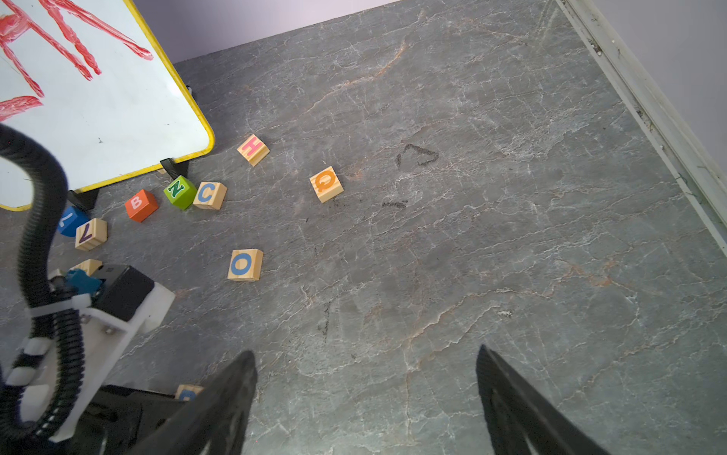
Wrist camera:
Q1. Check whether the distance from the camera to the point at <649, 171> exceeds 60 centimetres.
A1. No.

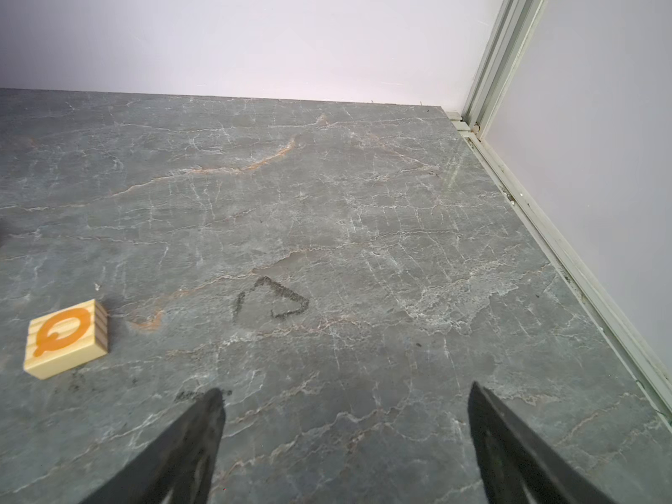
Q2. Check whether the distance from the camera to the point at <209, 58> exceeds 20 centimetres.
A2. Yes.

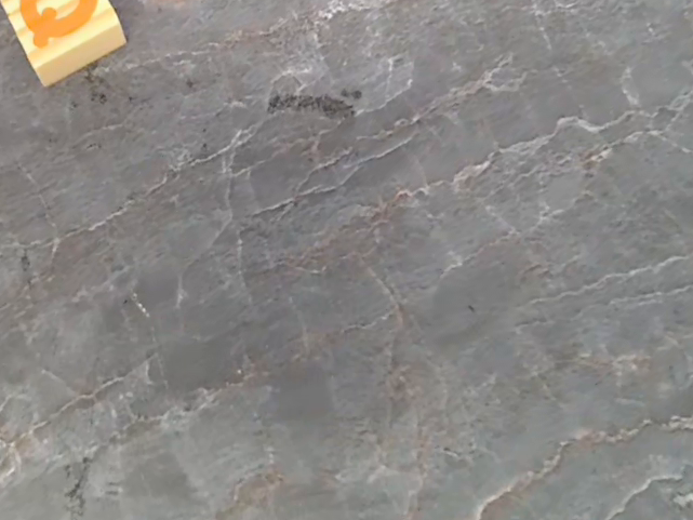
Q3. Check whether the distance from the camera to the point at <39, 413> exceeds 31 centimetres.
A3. No.

